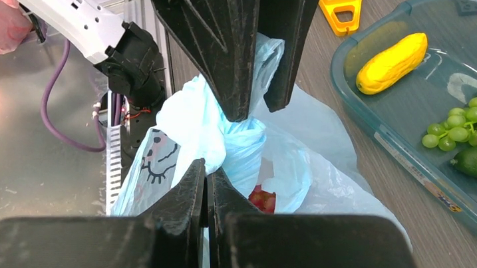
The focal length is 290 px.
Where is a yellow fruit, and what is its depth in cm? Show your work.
Location: (394, 62)
Edge pixels: (358, 87), (427, 41)
Span in pixels = √((427 − 358)² + (87 − 41)²) = 83 px
Physical span ≈ 12.0 cm
Distance = focal length × physical span / span in pixels = 290 × 12.0 / 83 = 41.9 cm
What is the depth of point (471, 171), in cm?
34.5
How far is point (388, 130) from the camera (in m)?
0.337
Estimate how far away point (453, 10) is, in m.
0.407
